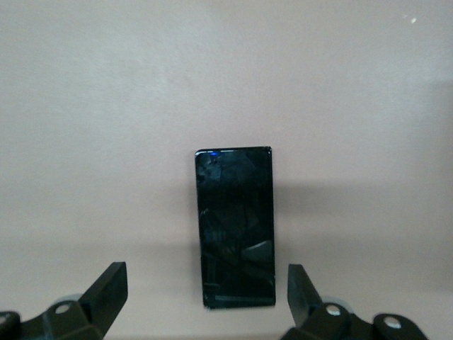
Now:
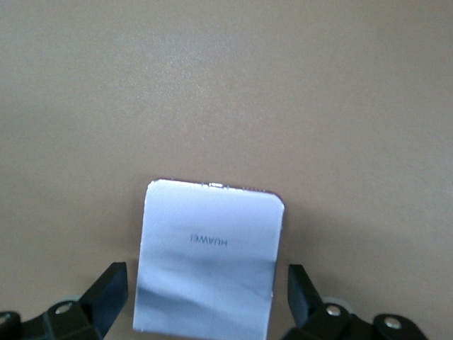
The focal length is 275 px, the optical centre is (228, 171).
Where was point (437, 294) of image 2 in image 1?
[300, 156]
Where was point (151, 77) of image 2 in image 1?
[82, 87]
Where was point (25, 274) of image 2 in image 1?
[56, 230]
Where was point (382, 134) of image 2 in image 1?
[233, 72]
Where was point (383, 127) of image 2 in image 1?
[233, 67]
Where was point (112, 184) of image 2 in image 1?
[85, 159]
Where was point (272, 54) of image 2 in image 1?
[149, 47]
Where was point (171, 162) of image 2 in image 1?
[114, 134]
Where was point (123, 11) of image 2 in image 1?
[49, 52]
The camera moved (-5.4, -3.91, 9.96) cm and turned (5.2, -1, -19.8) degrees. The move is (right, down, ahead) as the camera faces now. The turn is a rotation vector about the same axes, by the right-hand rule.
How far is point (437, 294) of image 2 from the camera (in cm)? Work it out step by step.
Same point in image 1: (300, 156)
Lens distortion: small
With the camera's turn undone = (300, 156) rotated by (-5.2, 1, 19.8) degrees = (302, 207)
Parallax in x = 302 − 437 = -135 px
Pixels from centre = 302 − 228 = 74 px
Depth = (focal length × move right − pixels from centre × move ahead) / parallax = (275 × (-5.4) − 74 × 9.96) / (-135) = (-1485 − 737.04) / (-135) = -2222.04 / (-135) = 16.5 cm
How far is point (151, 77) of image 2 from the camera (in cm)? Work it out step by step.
Same point in image 1: (82, 87)
Lens distortion: small
With the camera's turn undone = (82, 87) rotated by (-5.2, 1, 19.8) degrees = (124, 72)
Parallax in x = 124 − 151 = -27 px
Pixels from centre = 124 − 228 = -104 px
Depth = (focal length × move right − pixels from centre × move ahead) / parallax = (275 × (-5.4) − (-104) × 9.96) / (-27) = (-1485 − (-1035.84)) / (-27) = -449.16 / (-27) = 16.6 cm
